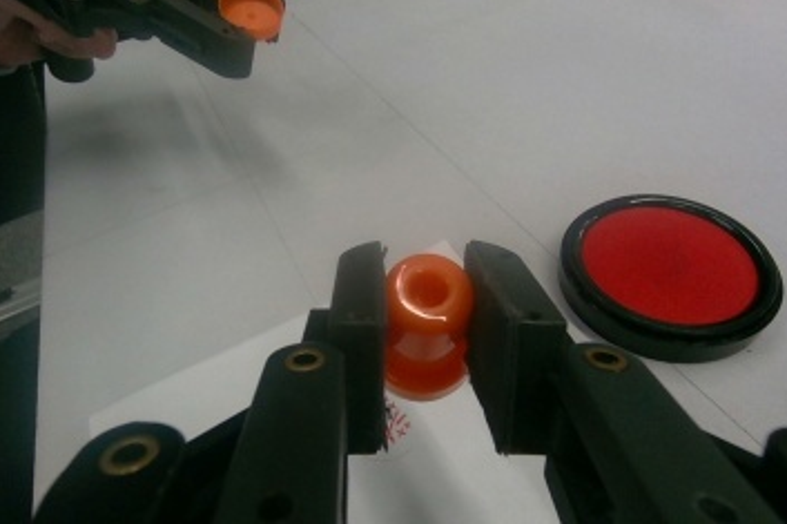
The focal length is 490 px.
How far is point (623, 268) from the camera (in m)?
0.17
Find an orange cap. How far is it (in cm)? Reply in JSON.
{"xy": [257, 21], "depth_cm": 20.3}
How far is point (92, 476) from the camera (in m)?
0.05
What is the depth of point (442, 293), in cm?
8.4
